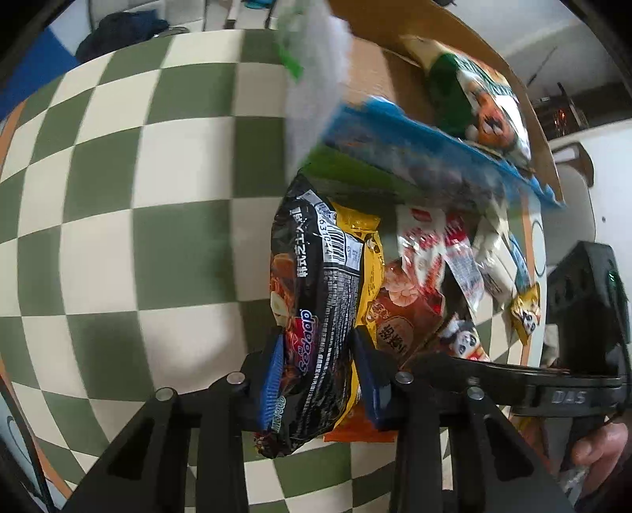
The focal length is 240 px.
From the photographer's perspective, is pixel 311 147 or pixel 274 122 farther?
pixel 274 122

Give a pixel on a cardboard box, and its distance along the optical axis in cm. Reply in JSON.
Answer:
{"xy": [407, 77], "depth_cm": 22.0}

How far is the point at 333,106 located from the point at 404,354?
0.595 feet

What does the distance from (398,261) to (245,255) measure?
130mm

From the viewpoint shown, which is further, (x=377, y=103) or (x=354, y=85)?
(x=354, y=85)

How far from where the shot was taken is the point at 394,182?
0.152 meters

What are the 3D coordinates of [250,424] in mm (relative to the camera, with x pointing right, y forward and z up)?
(-21, 62, -48)

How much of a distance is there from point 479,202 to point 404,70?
0.646 feet

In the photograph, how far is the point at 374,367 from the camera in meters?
0.087

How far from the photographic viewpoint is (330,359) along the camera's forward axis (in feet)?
0.313

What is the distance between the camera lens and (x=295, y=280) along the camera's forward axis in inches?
3.88

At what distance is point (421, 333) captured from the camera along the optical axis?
189 mm

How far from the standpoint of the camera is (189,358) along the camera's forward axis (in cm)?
14.8

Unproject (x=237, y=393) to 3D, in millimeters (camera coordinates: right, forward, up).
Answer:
(-27, 70, -42)

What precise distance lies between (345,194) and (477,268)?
188mm

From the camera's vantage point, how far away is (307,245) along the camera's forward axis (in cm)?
9.7

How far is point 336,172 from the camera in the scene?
0.457 ft

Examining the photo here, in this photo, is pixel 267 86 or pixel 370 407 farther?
pixel 267 86

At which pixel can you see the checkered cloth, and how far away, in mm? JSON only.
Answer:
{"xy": [138, 197], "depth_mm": 137}
